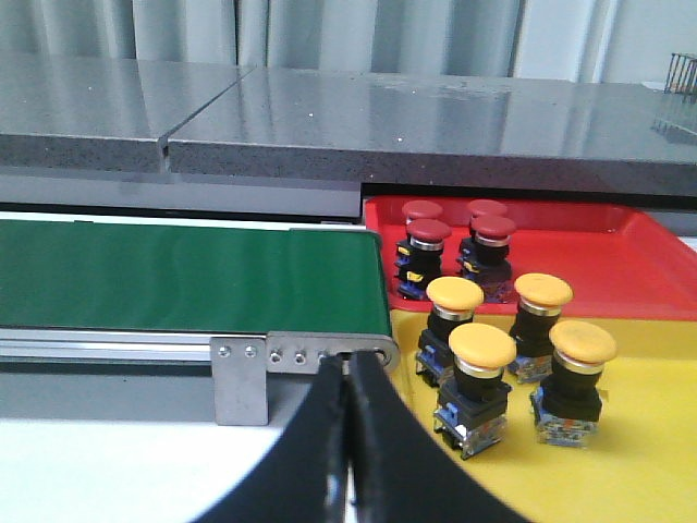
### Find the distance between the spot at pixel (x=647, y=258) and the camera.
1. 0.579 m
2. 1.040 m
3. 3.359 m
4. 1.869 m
1. 0.579 m

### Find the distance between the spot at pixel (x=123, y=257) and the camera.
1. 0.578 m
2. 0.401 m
2. 0.401 m

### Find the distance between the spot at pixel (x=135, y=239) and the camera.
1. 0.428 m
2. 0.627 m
1. 0.428 m

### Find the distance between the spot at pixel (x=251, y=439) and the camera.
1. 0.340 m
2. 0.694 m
1. 0.340 m

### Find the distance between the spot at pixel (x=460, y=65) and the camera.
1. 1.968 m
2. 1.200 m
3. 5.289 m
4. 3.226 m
2. 1.200 m

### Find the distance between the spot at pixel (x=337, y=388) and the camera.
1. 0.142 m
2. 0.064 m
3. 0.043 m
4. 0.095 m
4. 0.095 m

